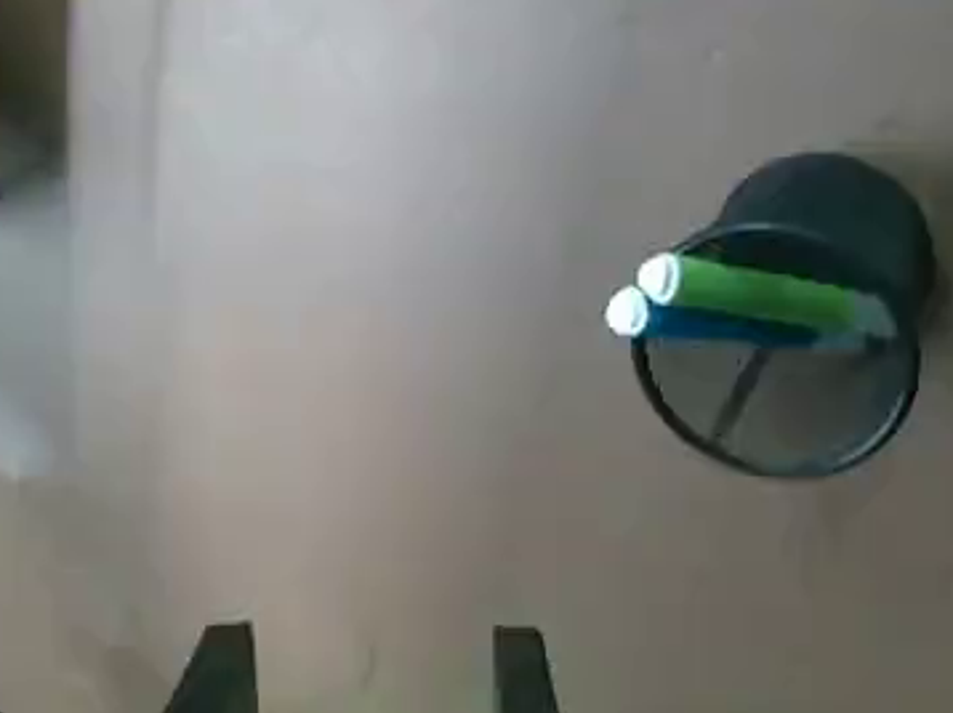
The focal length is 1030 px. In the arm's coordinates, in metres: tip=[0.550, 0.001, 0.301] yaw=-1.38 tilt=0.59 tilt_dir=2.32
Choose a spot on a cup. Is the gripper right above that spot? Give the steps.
Cup: pixel (855, 227)
Going straight down, the gripper lands at: (751, 232)
Offset right in the image ≈ 0.029 m
Offset up in the image ≈ -0.002 m
Image right, in the arm's axes = (cos(yaw), sin(yaw)) = (cos(-1.38), sin(-1.38)) = (0.190, -0.982)
Image up, in the arm's axes = (-sin(yaw), cos(yaw)) = (0.982, 0.190)
Move = offset right × image right + offset up × image up = 0.029 × (0.190, -0.982) + (-0.002) × (0.982, 0.190) = (0.004, -0.029) m
Target = tip + move = (0.550, 0.001) + (0.004, -0.029) = (0.554, -0.028) m
Length of the move = √(0.004² + (-0.029)²) = 0.029 m
Lined up (within 0.02 m)? 0.029 ≥ 0.02, so no
